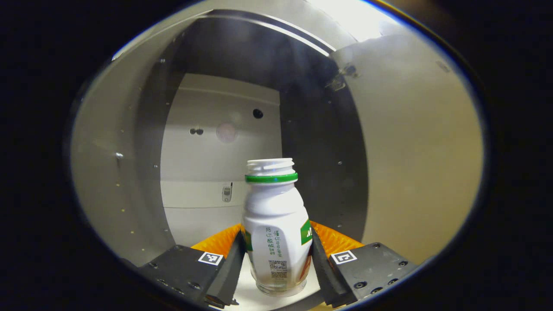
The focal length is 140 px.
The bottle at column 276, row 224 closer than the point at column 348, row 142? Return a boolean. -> true
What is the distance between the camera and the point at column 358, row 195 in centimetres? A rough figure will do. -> Approximately 22 cm.
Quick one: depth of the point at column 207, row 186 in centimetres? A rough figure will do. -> Maybe 32 cm.
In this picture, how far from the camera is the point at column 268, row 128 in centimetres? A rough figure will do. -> Maybe 45 cm.
